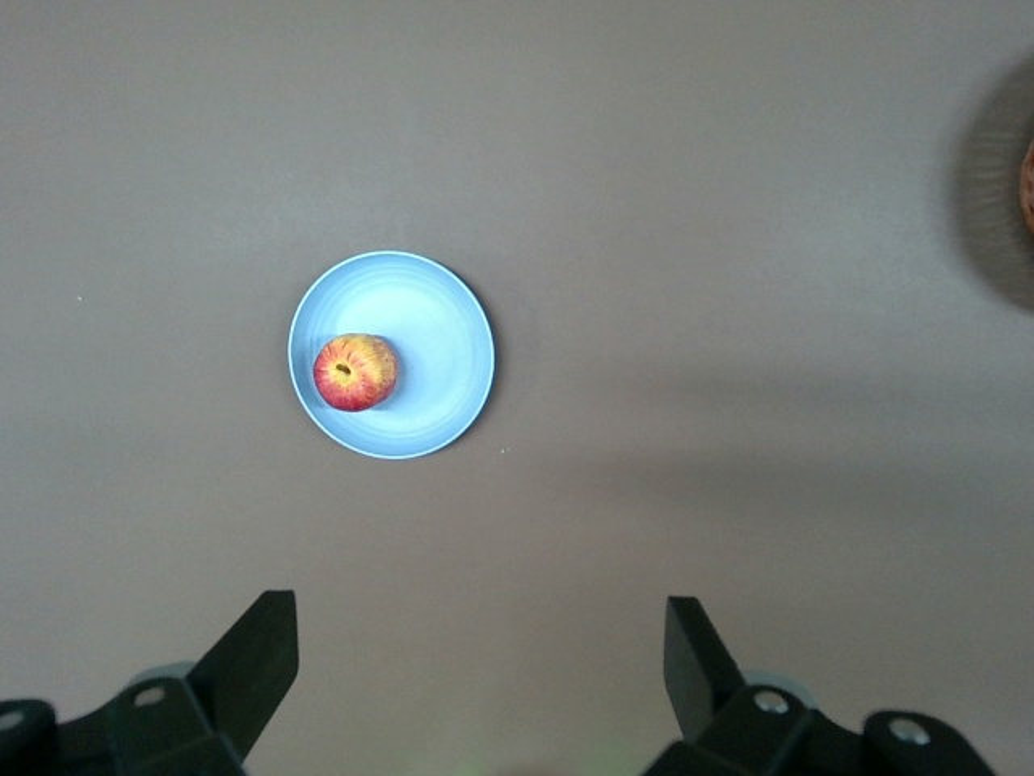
<question>Should a centred tool travel towards or away from the right side of the frame to grab the apple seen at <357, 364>?</question>
<answer>away from</answer>
<question>In the picture, is moving to the apple from the centre a move away from or towards the left edge?</question>
<answer>towards</answer>
<question>Compared with the apple, is the blue plate seen at <399, 298> the object that calls for a narrower grip from the robot hand?</question>
<answer>no</answer>
